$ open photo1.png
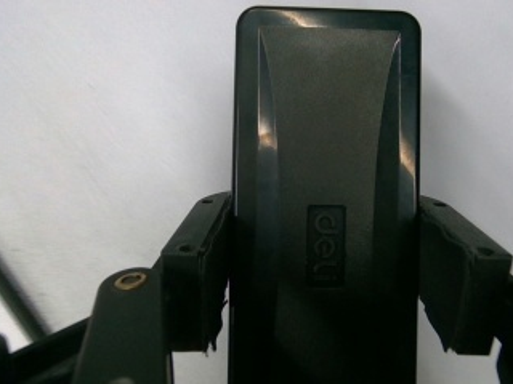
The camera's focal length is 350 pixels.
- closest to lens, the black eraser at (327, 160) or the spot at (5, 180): the black eraser at (327, 160)
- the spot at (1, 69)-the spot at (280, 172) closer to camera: the spot at (280, 172)
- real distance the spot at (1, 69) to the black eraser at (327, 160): 15 cm
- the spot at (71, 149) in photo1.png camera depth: 15 cm
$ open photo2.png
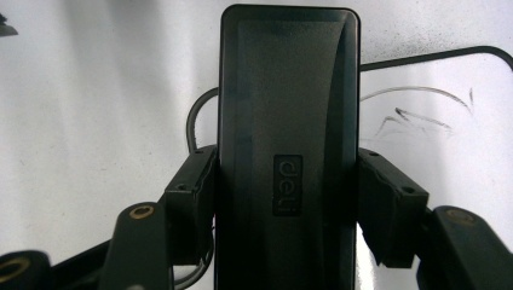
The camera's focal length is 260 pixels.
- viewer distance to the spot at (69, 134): 12 cm
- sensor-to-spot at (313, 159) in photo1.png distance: 8 cm
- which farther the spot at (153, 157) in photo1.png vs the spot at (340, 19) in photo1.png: the spot at (153, 157) in photo1.png
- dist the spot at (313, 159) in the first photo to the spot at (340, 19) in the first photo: 3 cm
